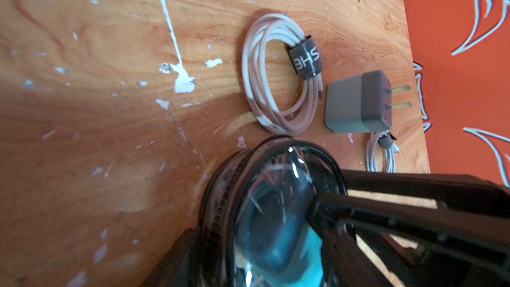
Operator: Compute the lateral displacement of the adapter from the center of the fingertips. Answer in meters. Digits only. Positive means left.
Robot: -0.08
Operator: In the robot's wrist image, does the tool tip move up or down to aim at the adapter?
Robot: up
